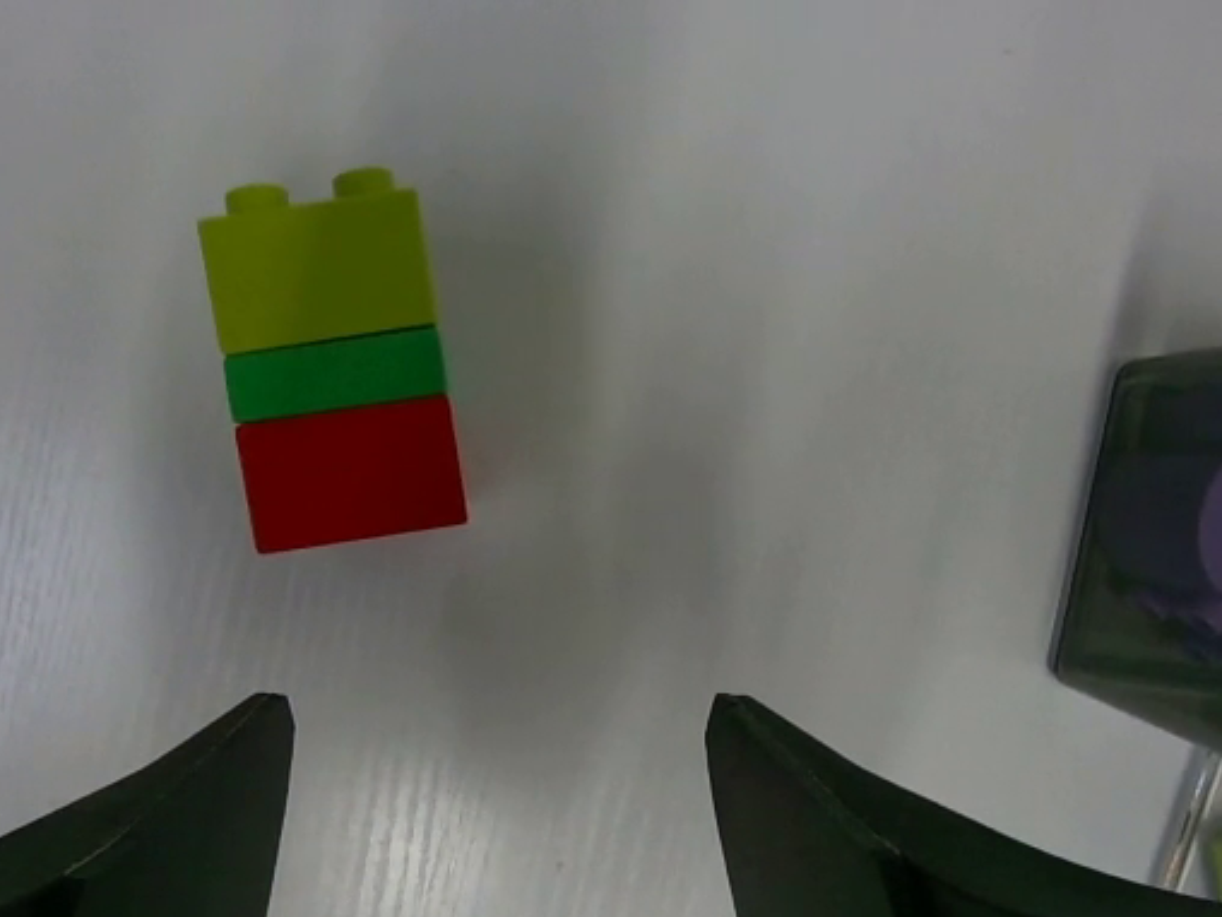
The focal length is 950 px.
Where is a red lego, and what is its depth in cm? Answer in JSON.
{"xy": [369, 470], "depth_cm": 13.8}
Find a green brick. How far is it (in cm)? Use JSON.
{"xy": [386, 367], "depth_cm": 13.6}
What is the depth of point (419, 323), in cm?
13.6
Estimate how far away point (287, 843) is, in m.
0.209
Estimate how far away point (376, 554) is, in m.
0.201
